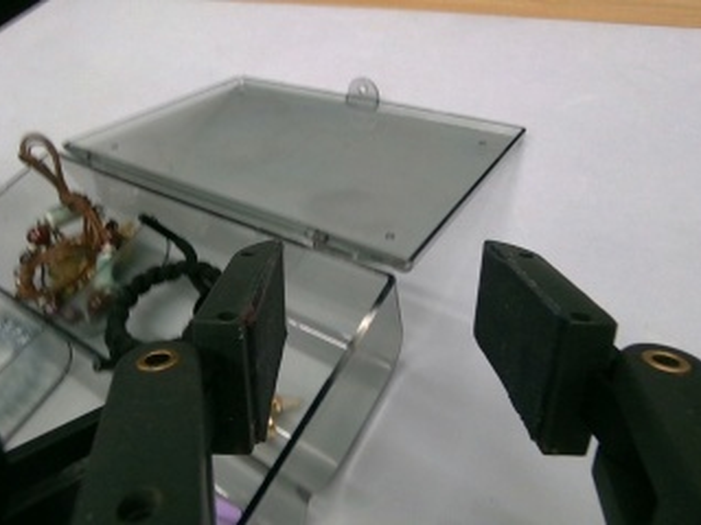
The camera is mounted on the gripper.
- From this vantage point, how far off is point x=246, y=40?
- The camera is 34.1cm from point x=246, y=40.
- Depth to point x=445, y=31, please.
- 29.8cm, roughly.
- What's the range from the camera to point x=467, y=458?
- 14.7cm or so.
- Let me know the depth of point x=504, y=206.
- I'd estimate 20.4cm.
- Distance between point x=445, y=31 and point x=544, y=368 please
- Roughly 27.7cm in a straight line.
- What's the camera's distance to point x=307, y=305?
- Depth: 18.9cm.
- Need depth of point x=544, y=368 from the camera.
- 7.6cm.
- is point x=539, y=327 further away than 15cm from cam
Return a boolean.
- False
